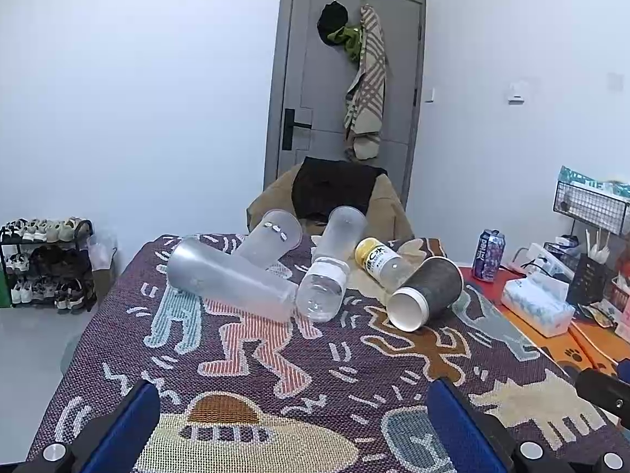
What would you say the width of the frosted cup at (199,269) is? [centimeters]
7.0cm
The frosted cup at (199,269) is how far from the camera? [centimeters]
46.7cm
depth of the plastic bottle at (375,259)
[centimeters]
59.5cm
